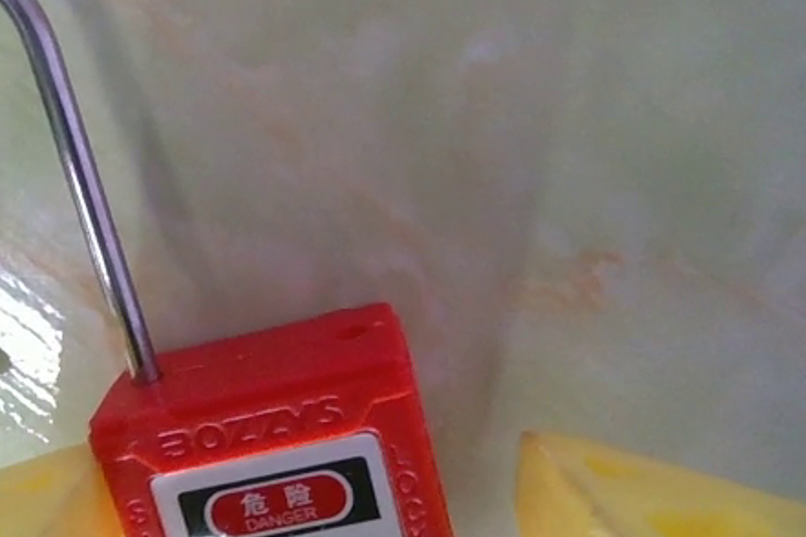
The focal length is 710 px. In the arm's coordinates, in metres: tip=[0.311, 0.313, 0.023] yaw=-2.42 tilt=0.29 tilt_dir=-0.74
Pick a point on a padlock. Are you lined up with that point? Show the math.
Padlock: pixel (267, 461)
Spot straight below the gripper: (319, 471)
Gap right in the image ≈ -0.005 m
Gap up in the image ≈ 0.007 m
Image right, in the arm's axes = (cos(yaw), sin(yaw)) = (cos(-2.42), sin(-2.42)) = (-0.751, -0.661)
Image up, in the arm's axes = (-sin(yaw), cos(yaw)) = (0.661, -0.751)
Move = gap right × image right + gap up × image up = -0.005 × (-0.751, -0.661) + 0.007 × (0.661, -0.751) = (0.008, -0.002) m
Goal = tip + move = (0.311, 0.313) + (0.008, -0.002) = (0.319, 0.311) m
Length of the move = √(0.008² + (-0.002)²) = 0.008 m
Lined up (within 0.02 m)? 0.008 < 0.02, so yes
